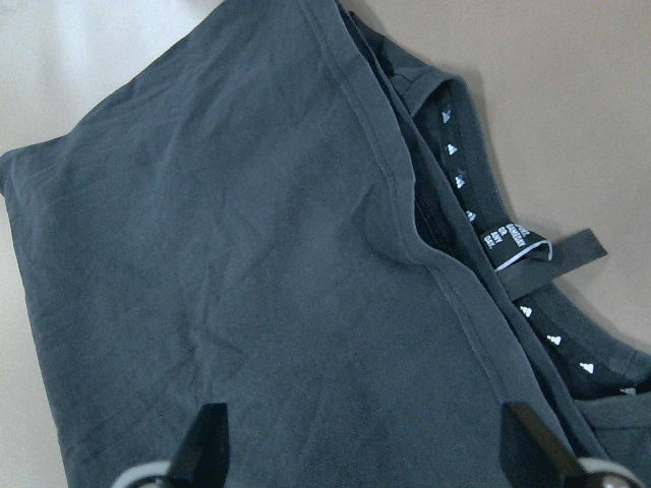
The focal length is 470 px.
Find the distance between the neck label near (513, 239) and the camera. ~233 mm
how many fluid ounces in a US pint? 16 fluid ounces
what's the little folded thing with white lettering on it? It's a fabric label attached to the garment.
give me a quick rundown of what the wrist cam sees A dark piece of clothing is spread out on a pale, plain surface, with some folds and an open edge along its right side. Dark gripper fingers come in at the bottom left and bottom right of the frame.
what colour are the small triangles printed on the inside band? The small triangles are white.
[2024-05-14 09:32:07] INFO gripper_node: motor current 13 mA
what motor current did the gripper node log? It logged a motor current of 13 mA.
